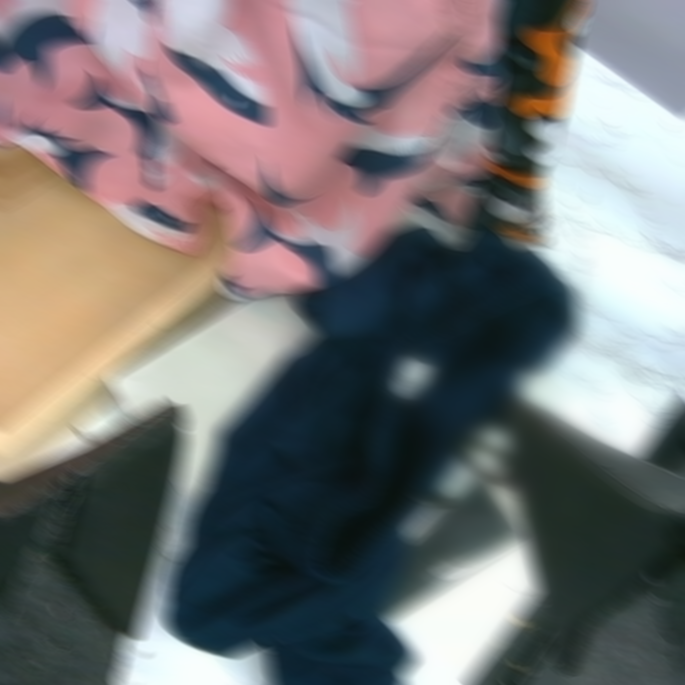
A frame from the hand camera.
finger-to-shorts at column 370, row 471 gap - 23.4 centimetres.
